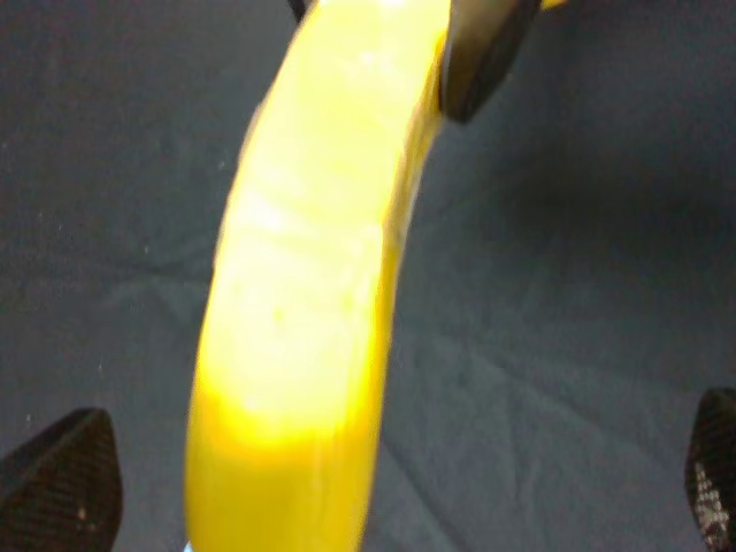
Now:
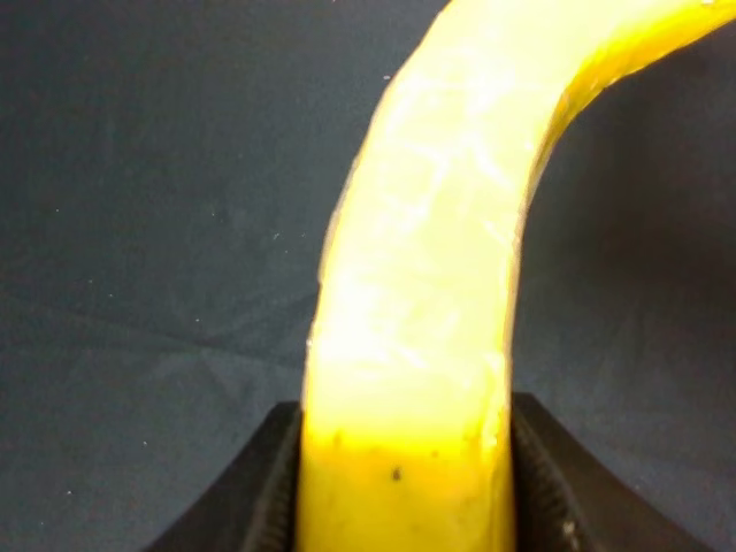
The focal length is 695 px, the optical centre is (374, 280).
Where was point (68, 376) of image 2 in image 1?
[23, 306]
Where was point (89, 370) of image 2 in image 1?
[43, 300]
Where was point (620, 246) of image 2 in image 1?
[550, 168]
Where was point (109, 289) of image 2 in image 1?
[59, 221]
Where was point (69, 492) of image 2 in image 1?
[28, 418]
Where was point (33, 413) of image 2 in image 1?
out of view
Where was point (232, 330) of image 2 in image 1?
[181, 258]
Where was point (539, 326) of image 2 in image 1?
[474, 245]
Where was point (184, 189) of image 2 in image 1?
[128, 121]
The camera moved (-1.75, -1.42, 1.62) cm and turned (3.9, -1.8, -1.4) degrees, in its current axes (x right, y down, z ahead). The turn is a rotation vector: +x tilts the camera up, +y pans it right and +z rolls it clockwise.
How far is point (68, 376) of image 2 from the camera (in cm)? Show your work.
Same point in image 1: (23, 306)
Lens distortion: small
Corrected for the turn = (23, 306) rotated by (-3.9, 1.8, 1.4) degrees = (47, 345)
Disparity in y = 345 - 376 = -31 px
Pixels from centre = 345 - 280 = 65 px
Depth = (focal length * move down - pixels from centre * move ahead) / disparity = (695 * (-1.42) - 65 * 1.62) / (-31) = (-986.9 - 105.3) / (-31) = -1092.2 / (-31) = 35.2 cm
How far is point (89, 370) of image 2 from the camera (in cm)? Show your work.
Same point in image 1: (43, 300)
Lens distortion: small
Corrected for the turn = (43, 300) rotated by (-3.9, 1.8, 1.4) degrees = (67, 339)
Disparity in y = 339 - 370 = -31 px
Pixels from centre = 339 - 280 = 59 px
Depth = (focal length * move down - pixels from centre * move ahead) / disparity = (695 * (-1.42) - 59 * 1.62) / (-31) = (-986.9 - 95.58) / (-31) = -1082.48 / (-31) = 34.9 cm
